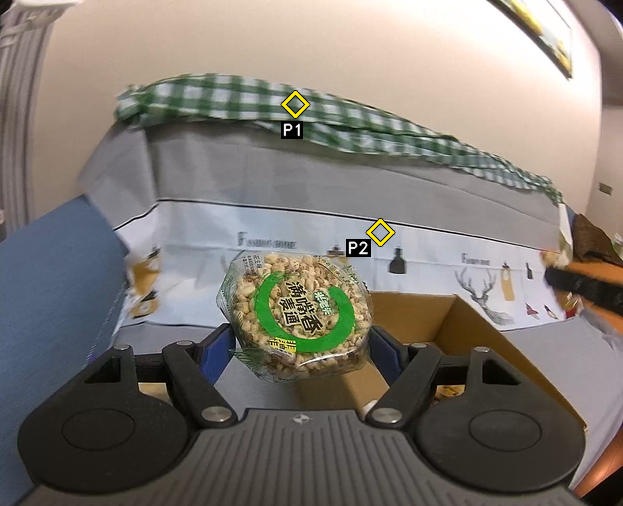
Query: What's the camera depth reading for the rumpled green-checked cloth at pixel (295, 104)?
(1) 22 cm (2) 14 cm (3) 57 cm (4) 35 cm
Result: 3
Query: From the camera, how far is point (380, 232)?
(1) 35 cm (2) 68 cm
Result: 2
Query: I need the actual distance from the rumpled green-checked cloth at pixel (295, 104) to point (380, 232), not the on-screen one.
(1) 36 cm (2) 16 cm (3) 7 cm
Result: 1
